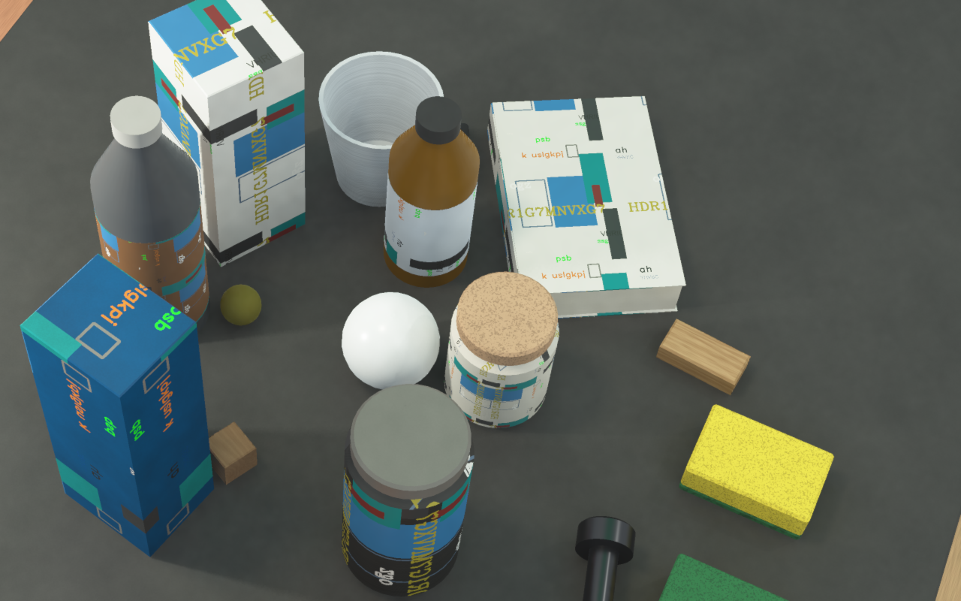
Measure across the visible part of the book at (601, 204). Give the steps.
Physical size ≈ 12.2 cm
Endpoints: (500, 220), (665, 194)
Size in pixels = sqrt((665 - 500)^2 + (220 - 194)^2) = 167 px
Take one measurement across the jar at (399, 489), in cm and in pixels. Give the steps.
Physical size ≈ 7.4 cm
Endpoints: (343, 487), (468, 493)
Size in pixels = sqrt((468 - 343)^2 + (493 - 487)^2) = 125 px
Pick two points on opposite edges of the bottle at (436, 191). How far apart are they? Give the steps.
Physical size ≈ 6.0 cm
Endpoints: (387, 188), (475, 195)
Size in pixels = sqrt((475 - 387)^2 + (195 - 188)^2) = 88 px
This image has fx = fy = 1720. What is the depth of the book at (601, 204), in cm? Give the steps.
Depth = focal length * physical size / size in pixels = 1720 * 12.2 / 167 = 125.7 cm
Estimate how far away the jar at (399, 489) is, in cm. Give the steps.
Depth = focal length * physical size / size in pixels = 1720 * 7.4 / 125 = 101.8 cm
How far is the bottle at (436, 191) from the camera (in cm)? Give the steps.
Depth = focal length * physical size / size in pixels = 1720 * 6.0 / 88 = 117.3 cm
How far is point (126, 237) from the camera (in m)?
1.085
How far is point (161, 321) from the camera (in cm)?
96.4
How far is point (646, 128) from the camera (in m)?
1.293
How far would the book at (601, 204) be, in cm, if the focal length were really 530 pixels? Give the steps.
Depth = focal length * physical size / size in pixels = 530 * 12.2 / 167 = 38.7 cm
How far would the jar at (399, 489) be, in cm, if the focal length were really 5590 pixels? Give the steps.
Depth = focal length * physical size / size in pixels = 5590 * 7.4 / 125 = 330.9 cm
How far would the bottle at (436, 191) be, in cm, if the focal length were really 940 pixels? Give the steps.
Depth = focal length * physical size / size in pixels = 940 * 6.0 / 88 = 64.1 cm
